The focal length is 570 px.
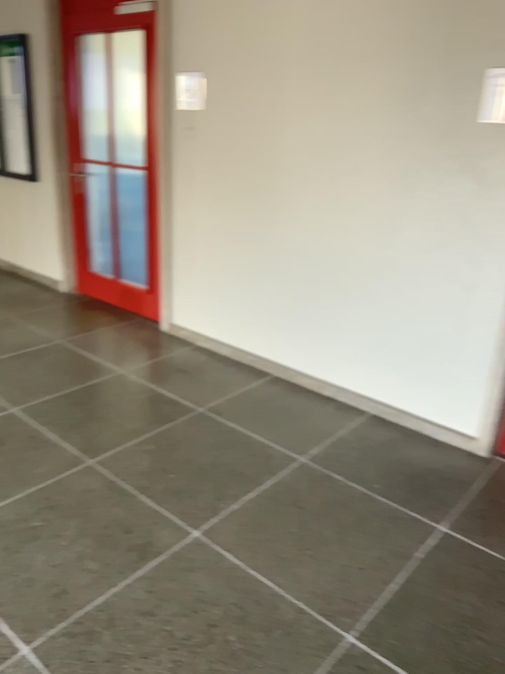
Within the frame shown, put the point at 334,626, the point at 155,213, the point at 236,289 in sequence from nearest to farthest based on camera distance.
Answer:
the point at 334,626
the point at 236,289
the point at 155,213

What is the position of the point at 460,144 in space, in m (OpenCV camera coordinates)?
(0.91, -0.84, 2.49)

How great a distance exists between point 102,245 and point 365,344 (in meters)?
2.46

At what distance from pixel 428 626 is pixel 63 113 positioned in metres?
4.24

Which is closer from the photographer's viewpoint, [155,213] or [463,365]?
[463,365]

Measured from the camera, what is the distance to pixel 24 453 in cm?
255

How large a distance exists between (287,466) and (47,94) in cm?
361

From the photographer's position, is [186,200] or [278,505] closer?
[278,505]

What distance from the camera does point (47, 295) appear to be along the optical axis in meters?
4.80

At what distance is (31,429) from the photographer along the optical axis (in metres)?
2.74

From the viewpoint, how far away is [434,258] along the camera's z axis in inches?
106

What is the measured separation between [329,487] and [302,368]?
3.46ft

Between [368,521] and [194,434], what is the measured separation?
3.14ft

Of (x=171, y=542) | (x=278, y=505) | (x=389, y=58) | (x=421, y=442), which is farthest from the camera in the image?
(x=421, y=442)

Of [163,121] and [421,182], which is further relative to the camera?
[163,121]

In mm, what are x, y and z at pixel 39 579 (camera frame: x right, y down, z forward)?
(-711, 810, 1880)

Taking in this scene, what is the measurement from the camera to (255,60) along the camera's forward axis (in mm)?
3098

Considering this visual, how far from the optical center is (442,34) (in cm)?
244

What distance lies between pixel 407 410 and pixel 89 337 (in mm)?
2187

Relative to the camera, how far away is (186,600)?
183cm

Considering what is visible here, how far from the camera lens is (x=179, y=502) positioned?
228 centimetres

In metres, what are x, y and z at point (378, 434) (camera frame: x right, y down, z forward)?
(0.64, 0.50, 2.88)

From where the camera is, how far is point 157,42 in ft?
11.4
